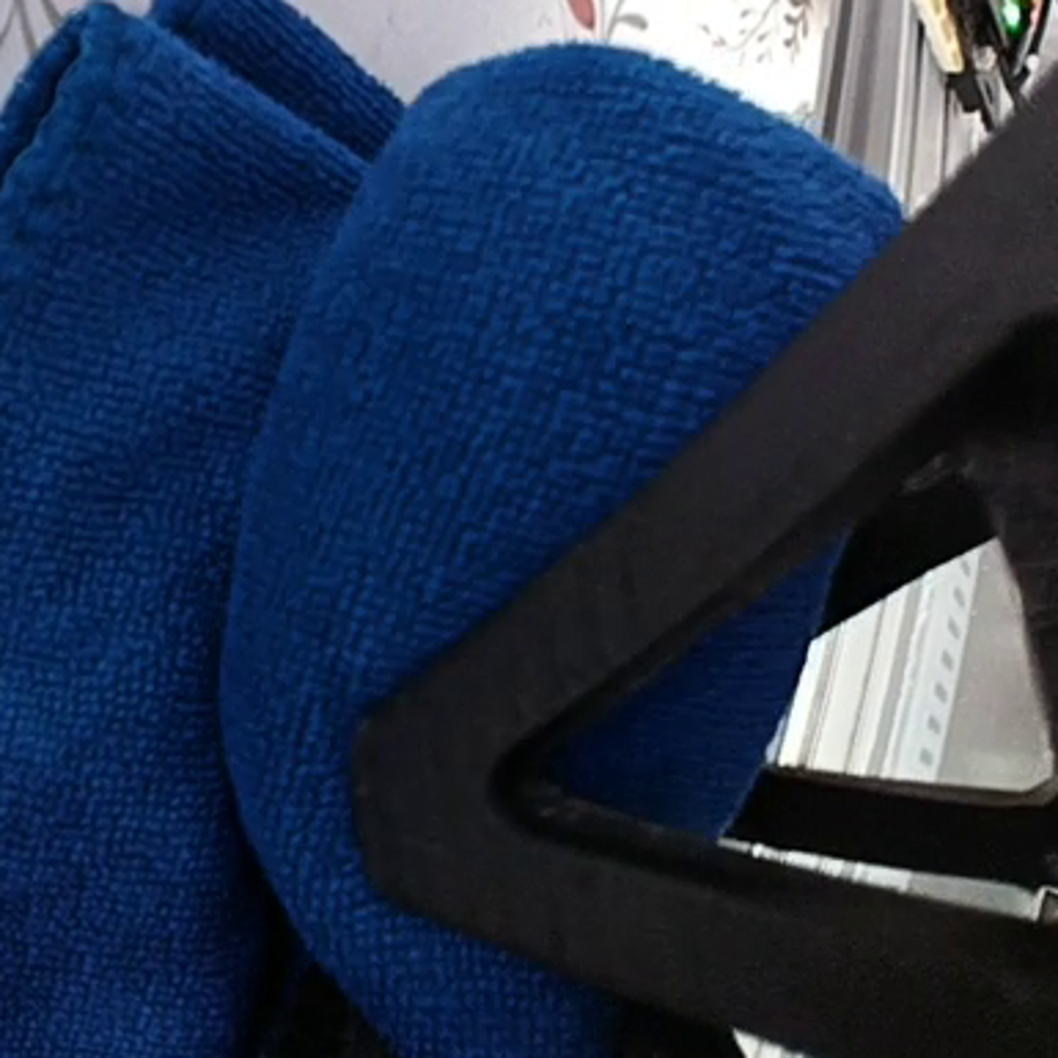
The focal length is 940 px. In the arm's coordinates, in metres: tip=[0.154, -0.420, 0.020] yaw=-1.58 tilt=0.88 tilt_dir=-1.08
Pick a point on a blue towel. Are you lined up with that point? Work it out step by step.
Blue towel: at (289, 361)
Going straight down, the gripper lands at: (365, 867)
Error right in the image ≈ -0.024 m
Error up in the image ≈ 0.061 m
Image right, in the arm's axes = (cos(yaw), sin(yaw)) = (cos(-1.58), sin(-1.58)) = (-0.009, -1.000)
Image up, in the arm's axes = (-sin(yaw), cos(yaw)) = (1.000, -0.009)
Move = error right * image right + error up * image up = -0.024 * (-0.009, -1.000) + 0.061 * (1.000, -0.009) = (0.061, 0.023) m
Goal = tip + move = (0.154, -0.420) + (0.061, 0.023) = (0.215, -0.397) m
Length of the move = sqrt(0.061^2 + 0.023^2) = 0.065 m
Lined up (within 0.02 m)? 0.065 >= 0.02, so no
